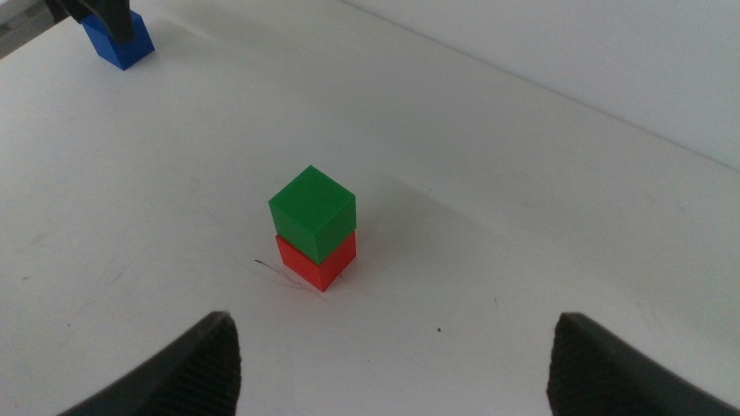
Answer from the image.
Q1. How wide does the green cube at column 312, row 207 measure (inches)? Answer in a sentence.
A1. The true width of the green cube at column 312, row 207 is 2.7 in.

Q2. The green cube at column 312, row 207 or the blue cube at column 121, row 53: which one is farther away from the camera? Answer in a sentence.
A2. Comparing the green cube at column 312, row 207 with the blue cube at column 121, row 53, the object at greater depth is the blue cube.

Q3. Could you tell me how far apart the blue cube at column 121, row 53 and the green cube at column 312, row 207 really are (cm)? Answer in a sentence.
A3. The blue cube at column 121, row 53 and the green cube at column 312, row 207 sit about 37.3 cm from each other.

